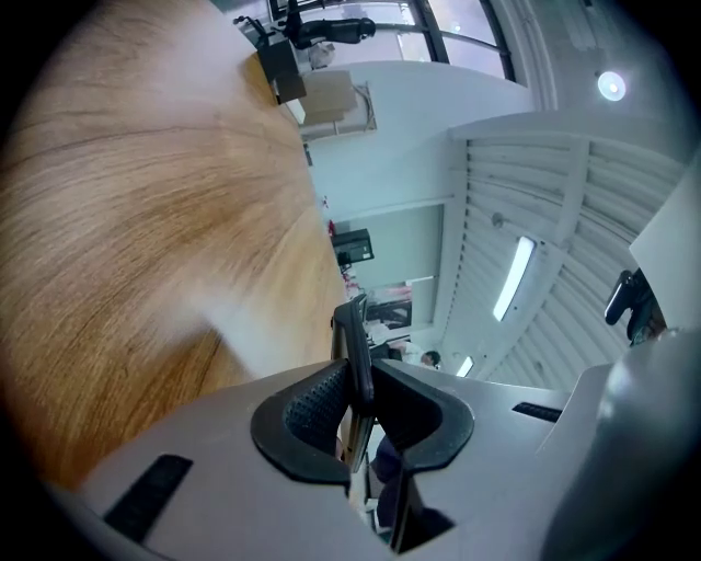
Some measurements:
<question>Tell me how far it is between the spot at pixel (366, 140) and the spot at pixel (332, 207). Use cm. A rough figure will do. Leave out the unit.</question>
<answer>112</answer>
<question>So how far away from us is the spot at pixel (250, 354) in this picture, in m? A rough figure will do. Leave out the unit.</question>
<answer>0.15</answer>
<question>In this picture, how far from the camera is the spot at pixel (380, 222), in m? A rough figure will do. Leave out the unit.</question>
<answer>2.79</answer>
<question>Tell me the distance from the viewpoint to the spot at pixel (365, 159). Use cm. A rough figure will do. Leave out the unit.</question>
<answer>212</answer>
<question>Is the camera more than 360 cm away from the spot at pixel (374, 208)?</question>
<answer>No</answer>
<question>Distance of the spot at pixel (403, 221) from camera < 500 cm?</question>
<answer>Yes</answer>
